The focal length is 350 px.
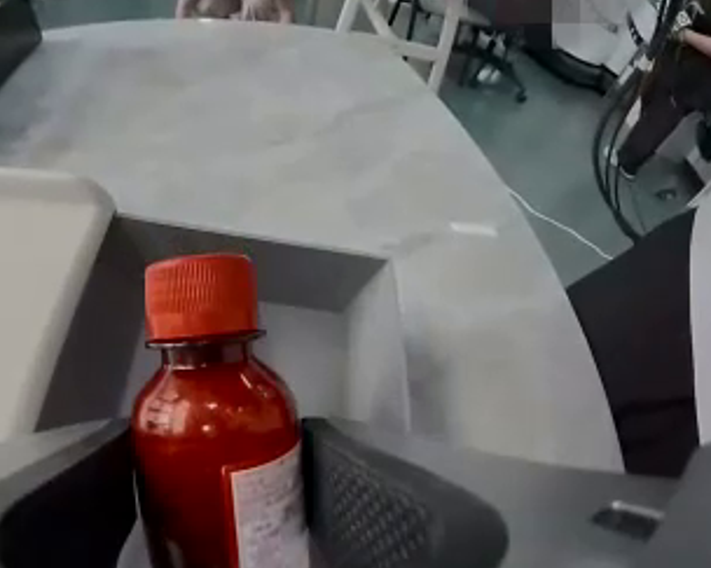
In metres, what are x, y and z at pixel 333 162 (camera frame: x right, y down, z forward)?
(-0.014, -0.095, 0.272)

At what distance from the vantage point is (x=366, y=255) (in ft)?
0.528

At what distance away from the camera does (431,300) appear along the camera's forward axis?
0.767 feet

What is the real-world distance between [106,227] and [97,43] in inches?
14.66

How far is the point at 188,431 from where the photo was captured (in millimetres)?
76

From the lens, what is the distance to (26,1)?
8.28 inches

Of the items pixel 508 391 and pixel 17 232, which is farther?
pixel 508 391

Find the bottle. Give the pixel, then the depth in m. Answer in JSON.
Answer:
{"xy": [214, 468], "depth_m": 0.077}

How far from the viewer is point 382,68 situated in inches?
15.08

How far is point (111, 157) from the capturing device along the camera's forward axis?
208 mm

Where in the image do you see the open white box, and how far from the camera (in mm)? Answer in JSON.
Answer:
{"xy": [373, 344], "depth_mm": 168}

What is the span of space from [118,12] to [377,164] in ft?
9.648

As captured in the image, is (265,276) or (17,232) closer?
(17,232)

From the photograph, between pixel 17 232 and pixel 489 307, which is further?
pixel 489 307

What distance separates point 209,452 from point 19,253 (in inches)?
4.09

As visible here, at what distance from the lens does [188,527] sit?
0.078m

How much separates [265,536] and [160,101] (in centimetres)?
32.5

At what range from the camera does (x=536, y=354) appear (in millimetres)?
240

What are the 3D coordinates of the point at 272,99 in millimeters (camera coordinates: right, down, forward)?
(-68, -172, 297)
